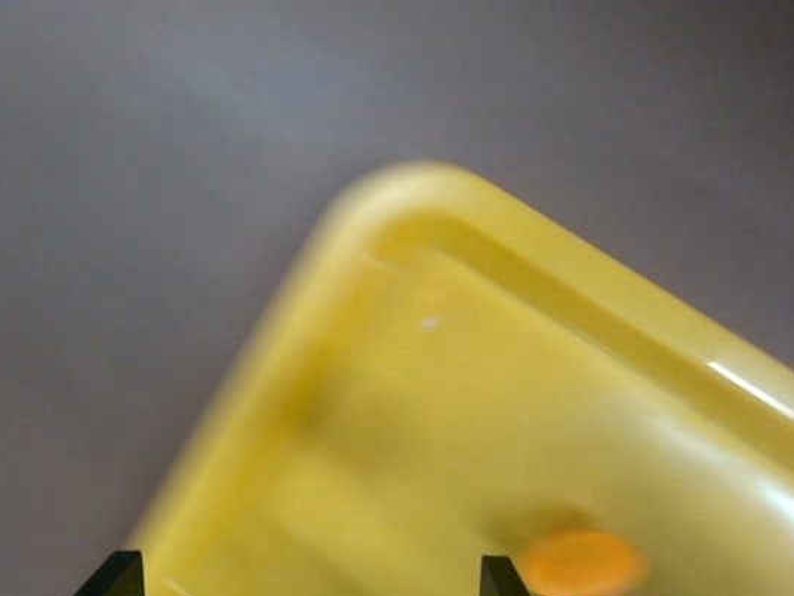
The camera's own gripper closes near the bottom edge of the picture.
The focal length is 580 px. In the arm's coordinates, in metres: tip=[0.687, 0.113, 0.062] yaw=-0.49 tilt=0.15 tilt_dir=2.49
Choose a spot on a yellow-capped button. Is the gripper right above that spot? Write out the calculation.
Yellow-capped button: at (585, 570)
Going straight down, the gripper lands at: (348, 497)
Offset right in the image ~ 0.083 m
Offset up in the image ~ -0.013 m
Image right, in the arm's axes = (cos(yaw), sin(yaw)) = (cos(-0.49), sin(-0.49)) = (0.882, -0.471)
Image up, in the arm's axes = (-sin(yaw), cos(yaw)) = (0.471, 0.882)
Move = offset right * image right + offset up * image up = 0.083 * (0.882, -0.471) + (-0.013) * (0.471, 0.882) = (0.067, -0.051) m
New position = tip + move = (0.687, 0.113) + (0.067, -0.051) = (0.754, 0.062) m
Length of the move = sqrt(0.067**2 + (-0.051)**2) = 0.084 m
Lined up (within 0.02 m)? 0.084 >= 0.02, so no
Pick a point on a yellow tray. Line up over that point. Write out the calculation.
Yellow tray: at (366, 237)
Going straight down, the gripper lands at: (348, 497)
Offset right in the image ~ 0.011 m
Offset up in the image ~ 0.096 m
Image right, in the arm's axes = (cos(yaw), sin(yaw)) = (cos(-0.49), sin(-0.49)) = (0.882, -0.471)
Image up, in the arm's axes = (-sin(yaw), cos(yaw)) = (0.471, 0.882)
Move = offset right * image right + offset up * image up = 0.011 * (0.882, -0.471) + 0.096 * (0.471, 0.882) = (0.055, 0.079) m
New position = tip + move = (0.687, 0.113) + (0.055, 0.079) = (0.742, 0.192) m
Length of the move = sqrt(0.055**2 + 0.079**2) = 0.096 m
Lined up before the move (within 0.02 m)? 0.096 >= 0.02, so no
